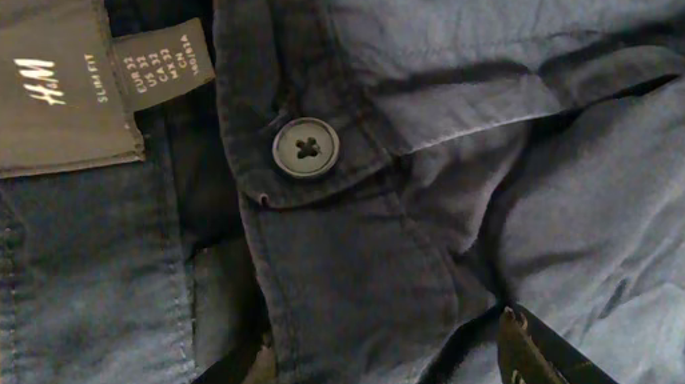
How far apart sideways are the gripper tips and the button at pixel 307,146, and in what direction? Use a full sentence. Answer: Seen from the wrist camera, the button at pixel 307,146 is offset from the fingertips by 2.3 centimetres left.
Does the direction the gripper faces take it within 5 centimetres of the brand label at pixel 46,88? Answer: no
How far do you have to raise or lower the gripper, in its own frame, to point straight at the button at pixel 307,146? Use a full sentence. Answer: Seen from the wrist camera, the button at pixel 307,146 sits off the gripper axis vertically, at 3.1 centimetres up.
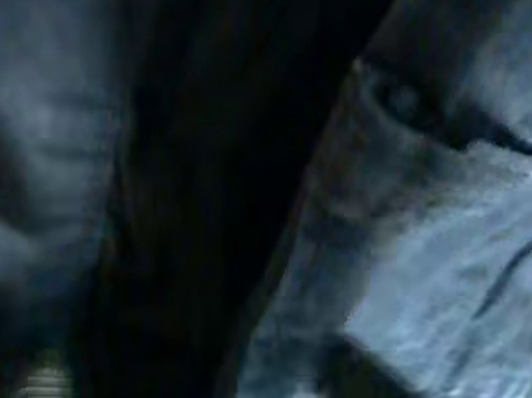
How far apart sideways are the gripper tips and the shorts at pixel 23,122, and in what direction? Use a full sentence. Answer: Seen from the wrist camera, the shorts at pixel 23,122 is offset from the fingertips by 2.9 centimetres left.
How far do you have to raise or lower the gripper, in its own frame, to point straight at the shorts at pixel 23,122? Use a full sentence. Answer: Seen from the wrist camera, the shorts at pixel 23,122 sits off the gripper axis vertically, at 3.8 centimetres up.
